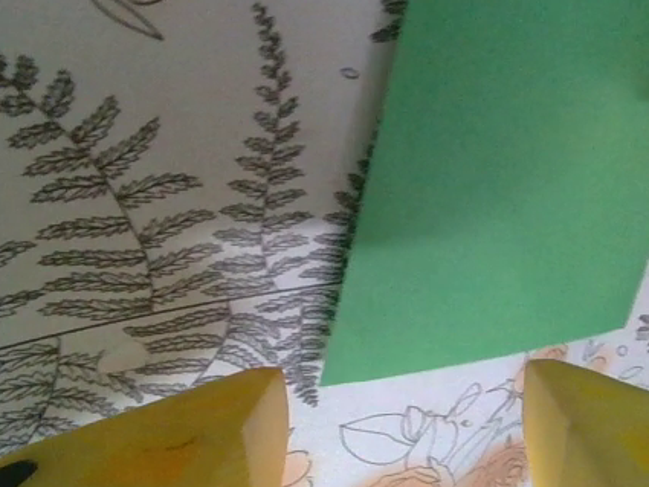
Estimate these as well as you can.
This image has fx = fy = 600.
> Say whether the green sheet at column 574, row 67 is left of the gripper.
no
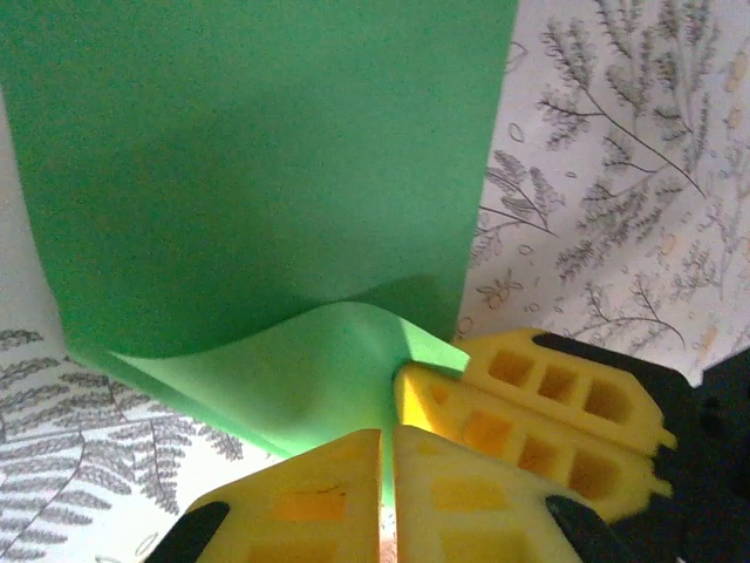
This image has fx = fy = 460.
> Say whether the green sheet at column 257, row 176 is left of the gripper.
yes
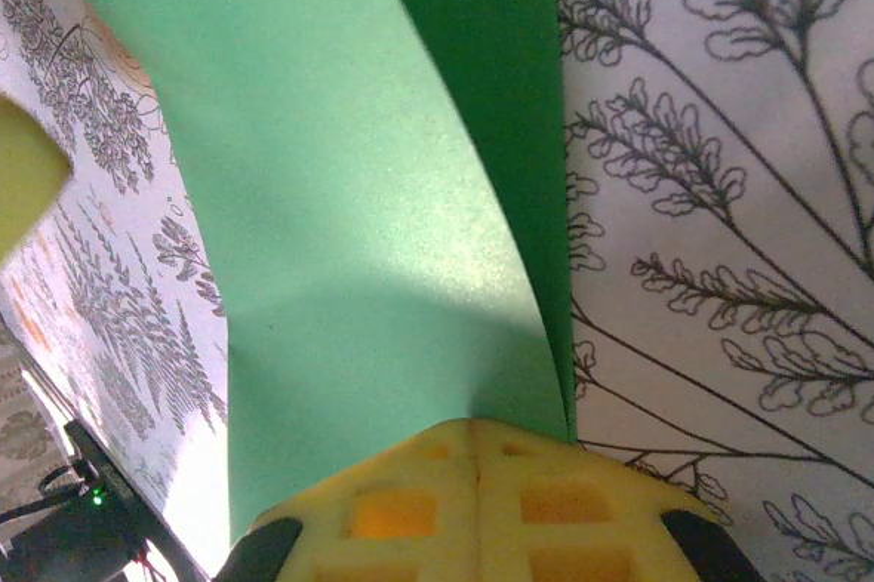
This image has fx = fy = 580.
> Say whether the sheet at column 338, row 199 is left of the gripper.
yes
